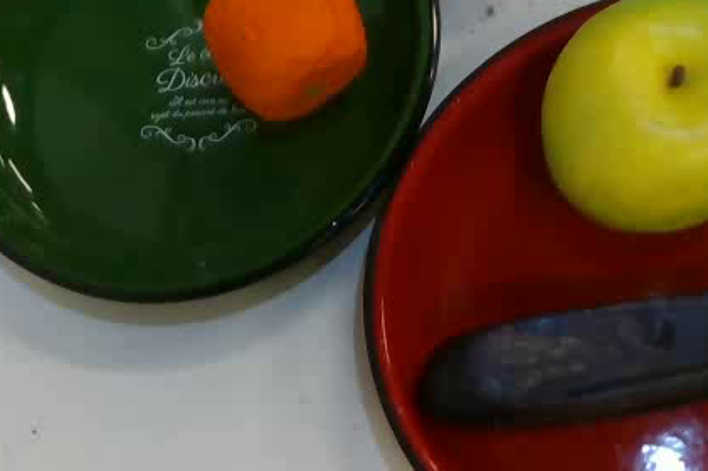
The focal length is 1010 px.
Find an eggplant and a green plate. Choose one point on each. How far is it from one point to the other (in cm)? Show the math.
Eggplant: pixel (651, 354), depth ≈ 36.0 cm
Green plate: pixel (98, 152), depth ≈ 46.4 cm
Difference in the image plane ≈ 23.2 cm
Depth difference = 46.4 − 36.0 = 10.4 cm
Total distance = √(difference in the image plane² + depth difference²) = √(23.2² + 10.4²) = 25.4 cm
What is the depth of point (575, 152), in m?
0.365
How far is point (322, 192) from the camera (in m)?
0.433
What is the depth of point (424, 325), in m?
0.403
